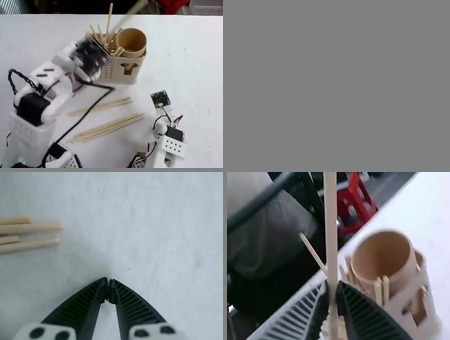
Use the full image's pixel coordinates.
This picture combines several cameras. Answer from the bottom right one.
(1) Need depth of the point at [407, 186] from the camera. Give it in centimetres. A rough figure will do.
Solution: Roughly 62 cm.
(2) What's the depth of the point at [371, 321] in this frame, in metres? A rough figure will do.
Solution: Around 0.10 m.
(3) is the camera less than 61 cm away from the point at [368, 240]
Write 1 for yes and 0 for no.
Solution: 1
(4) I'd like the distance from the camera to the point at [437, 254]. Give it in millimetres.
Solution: Approximately 434 mm.
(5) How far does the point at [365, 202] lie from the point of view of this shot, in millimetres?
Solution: Estimated at 1712 mm.
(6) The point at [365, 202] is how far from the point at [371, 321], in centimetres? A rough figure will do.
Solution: approx 169 cm
